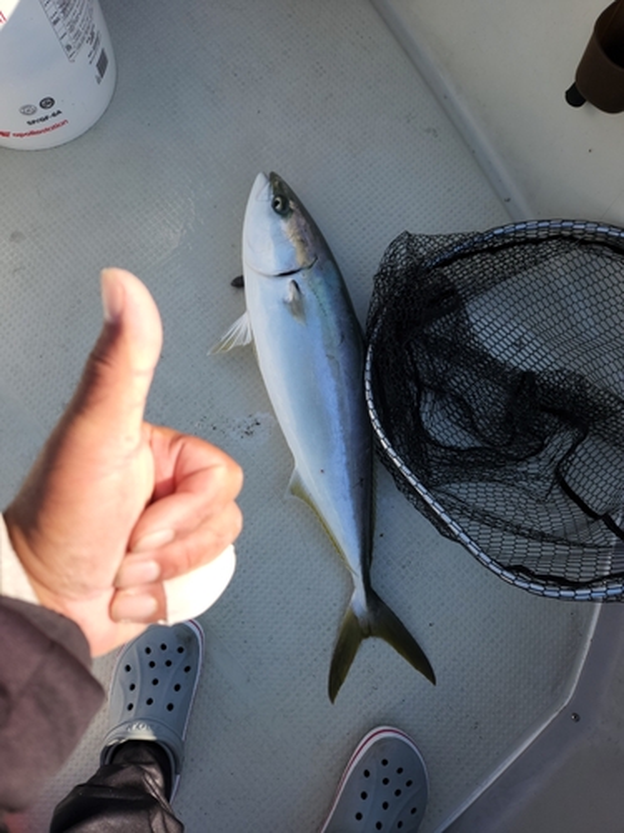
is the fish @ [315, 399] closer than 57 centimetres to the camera no
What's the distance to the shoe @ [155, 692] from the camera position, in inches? 36 inches
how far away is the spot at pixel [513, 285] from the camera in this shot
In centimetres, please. 93 centimetres
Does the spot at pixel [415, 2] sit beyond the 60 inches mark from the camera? no
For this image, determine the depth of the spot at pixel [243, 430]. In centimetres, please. 94 centimetres
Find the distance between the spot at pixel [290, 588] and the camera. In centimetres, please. 93 centimetres
